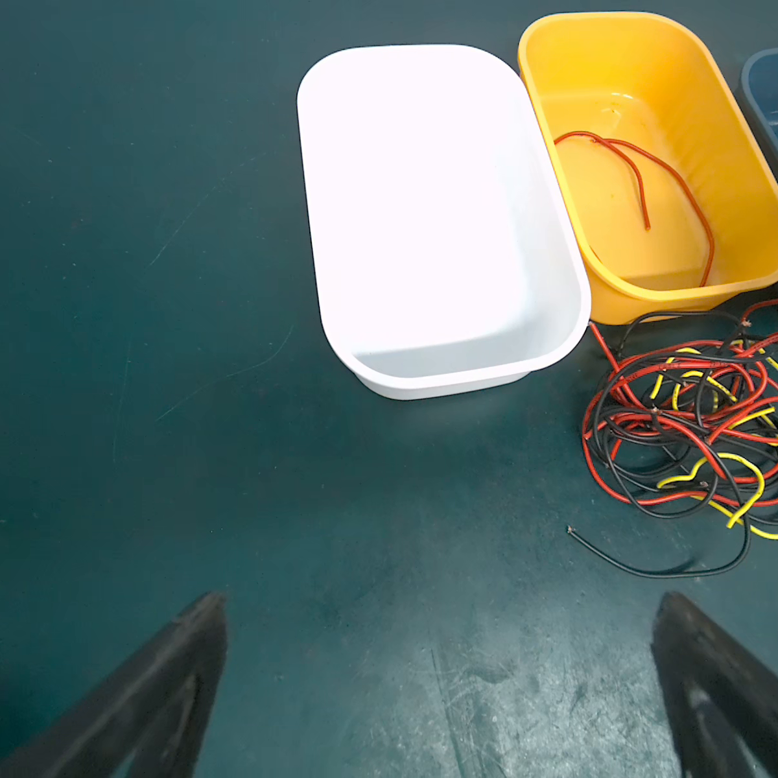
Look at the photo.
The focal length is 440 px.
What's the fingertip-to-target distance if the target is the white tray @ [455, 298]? 0.259 meters
